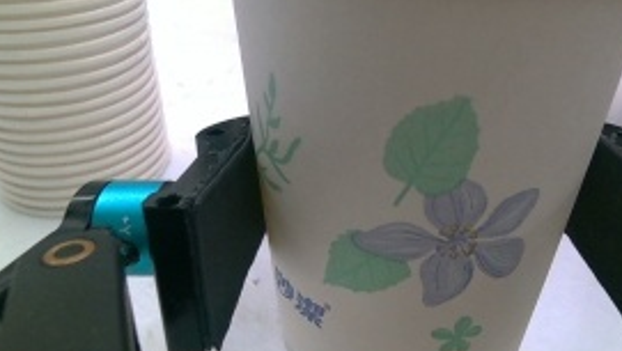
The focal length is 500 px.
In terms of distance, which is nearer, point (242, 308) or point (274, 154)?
point (274, 154)

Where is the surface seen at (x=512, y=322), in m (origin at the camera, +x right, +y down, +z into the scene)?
(0.036, 0.026, 0.086)

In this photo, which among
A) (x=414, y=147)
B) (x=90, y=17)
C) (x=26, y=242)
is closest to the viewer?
(x=414, y=147)

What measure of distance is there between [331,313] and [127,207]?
0.038 m

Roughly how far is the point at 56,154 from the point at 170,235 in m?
0.146

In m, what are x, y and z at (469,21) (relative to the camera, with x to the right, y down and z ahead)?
(0.018, -0.018, 0.055)

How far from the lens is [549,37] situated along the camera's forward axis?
0.184 ft

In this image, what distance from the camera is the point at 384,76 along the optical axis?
0.060 metres

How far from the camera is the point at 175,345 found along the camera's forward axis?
0.085 metres

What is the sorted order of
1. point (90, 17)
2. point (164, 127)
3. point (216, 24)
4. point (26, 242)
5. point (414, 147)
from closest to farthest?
point (414, 147) → point (90, 17) → point (26, 242) → point (164, 127) → point (216, 24)

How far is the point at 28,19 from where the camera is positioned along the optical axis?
170mm

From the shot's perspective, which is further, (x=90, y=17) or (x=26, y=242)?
(x=26, y=242)

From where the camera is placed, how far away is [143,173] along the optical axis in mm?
231

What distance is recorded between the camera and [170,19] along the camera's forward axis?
0.400 meters

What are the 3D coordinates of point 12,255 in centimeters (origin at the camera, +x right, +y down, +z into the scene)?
(-11.1, 3.0, 20.2)

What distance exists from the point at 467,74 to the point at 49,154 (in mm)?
184

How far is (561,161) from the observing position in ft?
0.226

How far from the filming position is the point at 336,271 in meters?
0.080

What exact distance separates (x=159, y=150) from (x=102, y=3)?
0.245ft

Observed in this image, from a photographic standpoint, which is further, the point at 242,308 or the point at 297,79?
the point at 242,308

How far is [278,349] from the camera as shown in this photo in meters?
0.168

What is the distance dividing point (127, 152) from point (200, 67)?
0.132 meters
